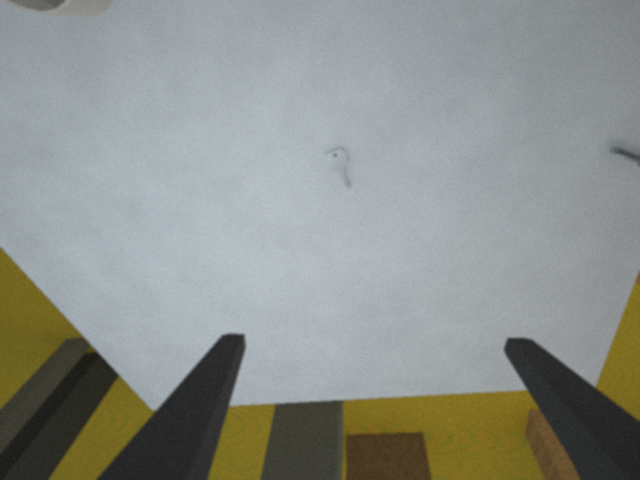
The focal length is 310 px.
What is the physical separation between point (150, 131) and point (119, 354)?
0.411 m

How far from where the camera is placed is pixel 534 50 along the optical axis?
25.8 cm

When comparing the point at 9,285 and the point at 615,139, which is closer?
the point at 615,139

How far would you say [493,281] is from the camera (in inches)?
15.32

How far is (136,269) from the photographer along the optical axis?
42.7 cm

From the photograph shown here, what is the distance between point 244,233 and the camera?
380mm

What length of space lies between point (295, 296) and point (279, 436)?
166.4 cm

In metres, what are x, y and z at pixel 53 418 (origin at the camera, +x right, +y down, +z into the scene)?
(-1.447, 0.966, 1.706)

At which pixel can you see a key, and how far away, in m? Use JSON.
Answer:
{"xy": [339, 164], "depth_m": 0.320}

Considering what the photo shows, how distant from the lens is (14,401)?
1649 mm

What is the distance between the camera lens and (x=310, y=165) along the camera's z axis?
327mm

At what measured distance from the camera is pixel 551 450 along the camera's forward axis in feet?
5.954

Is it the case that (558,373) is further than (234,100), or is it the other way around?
(234,100)

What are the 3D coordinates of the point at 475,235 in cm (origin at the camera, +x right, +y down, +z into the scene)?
(17.6, -0.5, 35.6)

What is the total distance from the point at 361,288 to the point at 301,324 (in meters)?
0.112

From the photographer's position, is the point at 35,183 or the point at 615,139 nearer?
the point at 615,139

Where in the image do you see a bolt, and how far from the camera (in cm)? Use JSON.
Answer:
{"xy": [625, 154], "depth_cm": 28.9}

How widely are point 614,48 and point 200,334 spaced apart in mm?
571

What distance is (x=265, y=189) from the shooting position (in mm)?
346
